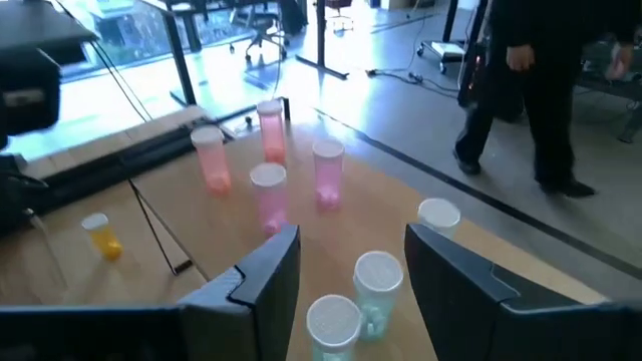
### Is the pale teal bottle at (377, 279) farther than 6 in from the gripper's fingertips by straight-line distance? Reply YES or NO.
NO

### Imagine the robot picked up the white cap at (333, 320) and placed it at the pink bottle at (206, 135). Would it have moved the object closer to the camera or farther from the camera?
Farther

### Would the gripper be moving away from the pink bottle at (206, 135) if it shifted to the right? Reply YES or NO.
YES

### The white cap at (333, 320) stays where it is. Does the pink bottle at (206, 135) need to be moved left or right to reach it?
Right

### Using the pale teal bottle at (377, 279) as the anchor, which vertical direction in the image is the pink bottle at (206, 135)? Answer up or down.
Up

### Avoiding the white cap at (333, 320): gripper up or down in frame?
Up

